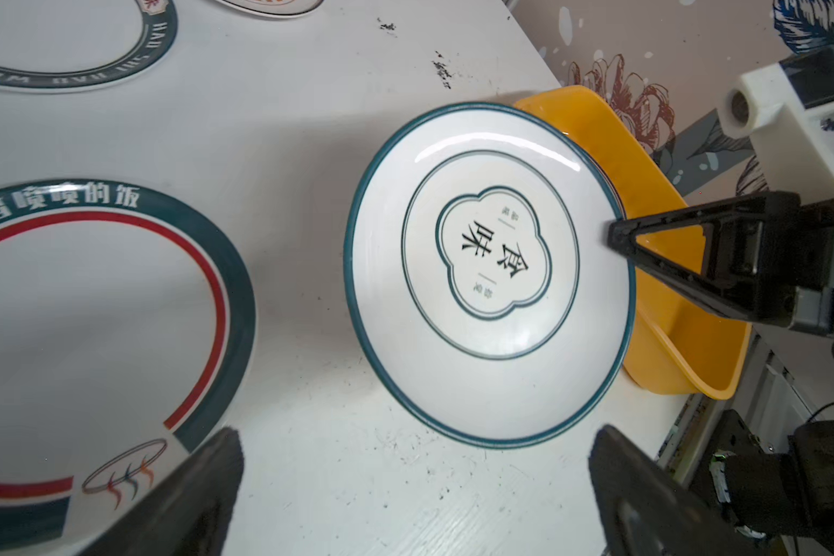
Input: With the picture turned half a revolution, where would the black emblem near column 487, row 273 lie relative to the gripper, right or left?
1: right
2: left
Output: 2
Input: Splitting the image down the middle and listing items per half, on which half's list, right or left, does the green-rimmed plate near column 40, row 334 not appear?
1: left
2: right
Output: 2
